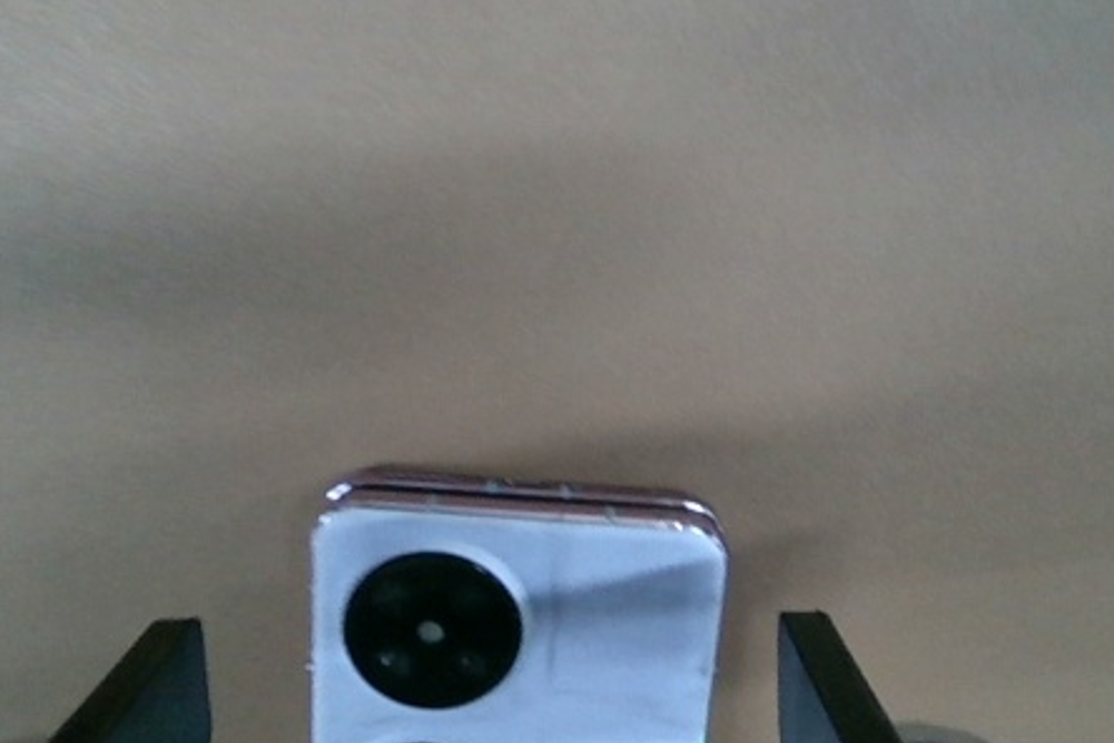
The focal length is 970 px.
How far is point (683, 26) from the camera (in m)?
0.16
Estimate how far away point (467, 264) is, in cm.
16.9
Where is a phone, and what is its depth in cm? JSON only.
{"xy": [515, 636], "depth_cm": 16.5}
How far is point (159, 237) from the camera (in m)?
0.17
